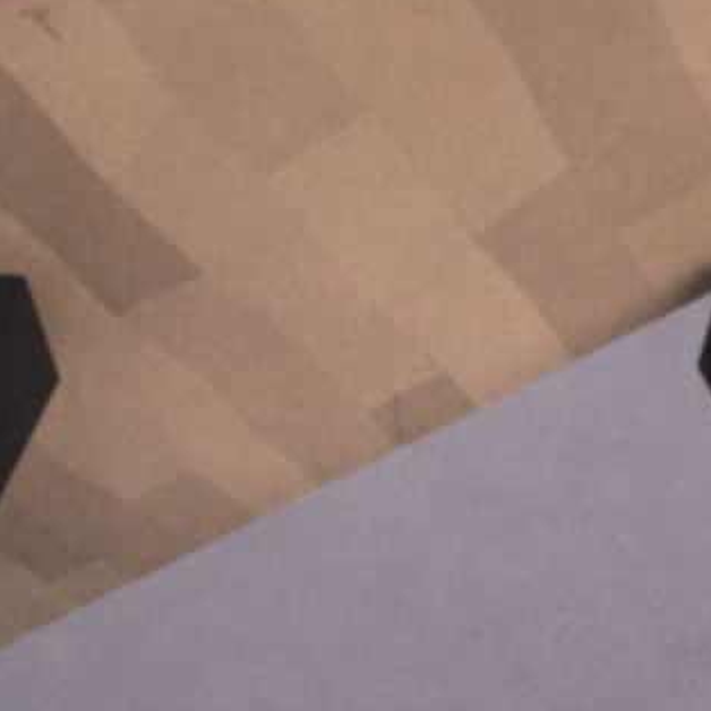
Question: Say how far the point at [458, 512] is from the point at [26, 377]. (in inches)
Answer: ~43.1in

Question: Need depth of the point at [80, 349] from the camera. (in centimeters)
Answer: ~10.1cm

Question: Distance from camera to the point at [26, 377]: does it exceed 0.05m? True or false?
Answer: true

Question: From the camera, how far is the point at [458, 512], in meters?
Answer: ~1.143m

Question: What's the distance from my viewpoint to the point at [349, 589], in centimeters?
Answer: ~128.6cm

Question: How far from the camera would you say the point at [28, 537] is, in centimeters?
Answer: ~12.9cm

